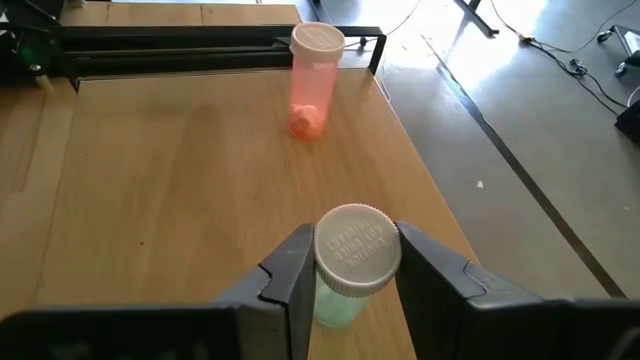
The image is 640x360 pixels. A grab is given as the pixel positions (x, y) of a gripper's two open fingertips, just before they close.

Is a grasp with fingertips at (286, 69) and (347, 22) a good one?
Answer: No

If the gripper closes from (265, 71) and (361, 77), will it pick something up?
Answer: Yes

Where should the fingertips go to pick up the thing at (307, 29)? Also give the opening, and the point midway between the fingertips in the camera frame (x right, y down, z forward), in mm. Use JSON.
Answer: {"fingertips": [[279, 86], [348, 84]], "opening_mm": 39, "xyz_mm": [-7, -53, 181]}

